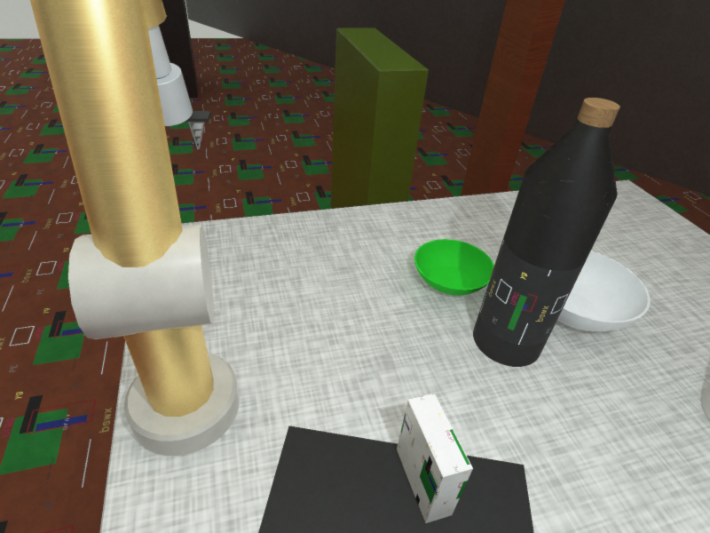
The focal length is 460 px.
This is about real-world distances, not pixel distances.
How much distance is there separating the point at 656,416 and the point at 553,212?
0.939 feet

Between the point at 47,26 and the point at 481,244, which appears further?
the point at 481,244

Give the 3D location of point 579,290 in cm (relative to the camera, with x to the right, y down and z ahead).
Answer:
(33.4, 3.5, 68.0)

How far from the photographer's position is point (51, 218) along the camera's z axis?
1812 mm

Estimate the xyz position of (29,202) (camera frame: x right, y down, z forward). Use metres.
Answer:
(-1.344, -0.262, 1.889)

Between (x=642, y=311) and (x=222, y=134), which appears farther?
(x=222, y=134)

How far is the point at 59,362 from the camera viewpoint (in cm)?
128.5

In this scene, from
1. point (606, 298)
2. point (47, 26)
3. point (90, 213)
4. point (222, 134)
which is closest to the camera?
point (47, 26)

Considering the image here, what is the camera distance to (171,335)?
38.2 centimetres

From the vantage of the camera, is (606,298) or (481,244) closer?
(606,298)

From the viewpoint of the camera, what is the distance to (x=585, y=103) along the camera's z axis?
0.40 meters

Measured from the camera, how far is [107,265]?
1.102 ft

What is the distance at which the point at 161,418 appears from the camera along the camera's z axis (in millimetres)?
444

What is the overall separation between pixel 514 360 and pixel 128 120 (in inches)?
18.85

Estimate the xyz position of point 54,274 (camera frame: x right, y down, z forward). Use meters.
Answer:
(-1.027, 0.029, 1.563)

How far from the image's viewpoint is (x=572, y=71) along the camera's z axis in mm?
2473

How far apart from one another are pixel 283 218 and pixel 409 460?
1.561 feet

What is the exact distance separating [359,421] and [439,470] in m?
0.14

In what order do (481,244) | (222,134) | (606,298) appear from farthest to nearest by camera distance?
(222,134)
(481,244)
(606,298)

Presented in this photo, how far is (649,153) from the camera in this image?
240.4cm

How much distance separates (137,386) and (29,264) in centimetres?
145.5

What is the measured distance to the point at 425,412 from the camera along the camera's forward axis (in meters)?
0.41

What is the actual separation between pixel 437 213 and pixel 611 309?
324mm
